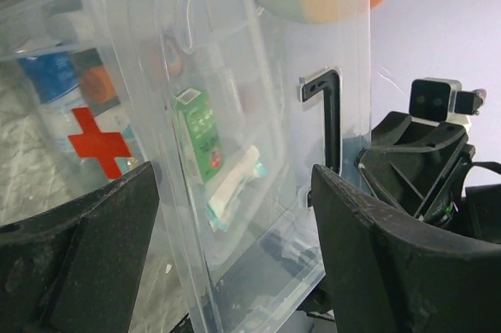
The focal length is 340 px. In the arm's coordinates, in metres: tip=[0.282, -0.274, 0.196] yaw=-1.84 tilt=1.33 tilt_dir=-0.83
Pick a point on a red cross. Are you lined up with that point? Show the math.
Red cross: pixel (105, 147)
Spot straight below the gripper: (8, 167)
Gap right in the image ≈ 0.024 m
Gap up in the image ≈ 0.015 m
Image right, in the arm's axes = (cos(yaw), sin(yaw)) = (cos(-1.84), sin(-1.84)) = (-0.266, -0.964)
Image up, in the arm's axes = (-sin(yaw), cos(yaw)) = (0.964, -0.266)
Move = gap right * image right + gap up * image up = 0.024 * (-0.266, -0.964) + 0.015 * (0.964, -0.266) = (0.008, -0.027) m
Target = tip + move = (0.282, -0.274) + (0.008, -0.027) = (0.290, -0.301) m
Length of the move = sqrt(0.008^2 + (-0.027)^2) = 0.028 m
Lined up (within 0.02 m)? 0.028 >= 0.02, so no
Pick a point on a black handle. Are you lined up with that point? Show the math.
Black handle: pixel (327, 83)
Spot straight below the gripper: (8, 167)
Gap right in the image ≈ 0.055 m
Gap up in the image ≈ 0.050 m
Image right, in the arm's axes = (cos(yaw), sin(yaw)) = (cos(-1.84), sin(-1.84)) = (-0.266, -0.964)
Image up, in the arm's axes = (-sin(yaw), cos(yaw)) = (0.964, -0.266)
Move = gap right * image right + gap up * image up = 0.055 * (-0.266, -0.964) + 0.050 * (0.964, -0.266) = (0.034, -0.066) m
Target = tip + move = (0.282, -0.274) + (0.034, -0.066) = (0.316, -0.340) m
Length of the move = sqrt(0.034^2 + (-0.066)^2) = 0.074 m
Lined up (within 0.02 m)? 0.074 >= 0.02, so no
